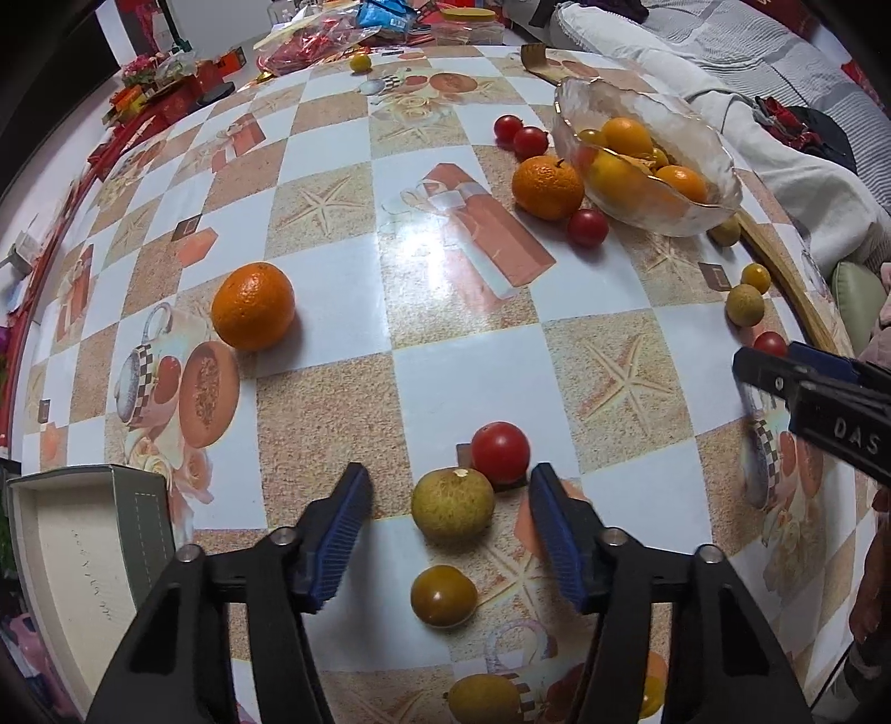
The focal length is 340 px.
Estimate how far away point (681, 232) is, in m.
0.140
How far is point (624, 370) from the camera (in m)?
0.136
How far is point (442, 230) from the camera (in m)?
0.157
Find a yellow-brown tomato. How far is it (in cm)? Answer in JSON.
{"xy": [442, 595], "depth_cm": 9.5}
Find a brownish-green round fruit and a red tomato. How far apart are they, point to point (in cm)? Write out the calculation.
Brownish-green round fruit: at (452, 502), depth ≈ 10.0 cm
Red tomato: at (499, 451), depth ≈ 11.0 cm
Difference across the image ≈ 2.1 cm
Depth difference = 11.0 - 10.0 = 1.0 cm
Straight-line distance = √(difference across the image² + depth difference²) = √(2.1² + 1.0²) = 2.3 cm
